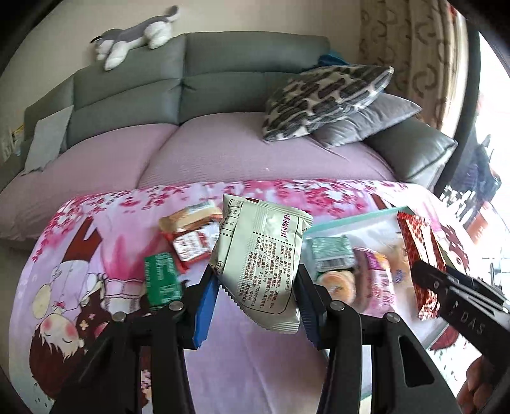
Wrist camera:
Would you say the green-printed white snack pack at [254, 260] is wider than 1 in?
yes

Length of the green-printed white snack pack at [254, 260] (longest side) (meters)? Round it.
Around 0.07 m, longest side.

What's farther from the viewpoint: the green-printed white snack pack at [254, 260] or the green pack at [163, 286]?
Farther: the green pack

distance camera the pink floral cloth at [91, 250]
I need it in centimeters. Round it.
23 cm, roughly.

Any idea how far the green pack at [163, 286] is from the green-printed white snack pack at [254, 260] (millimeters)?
The distance is about 152 mm.

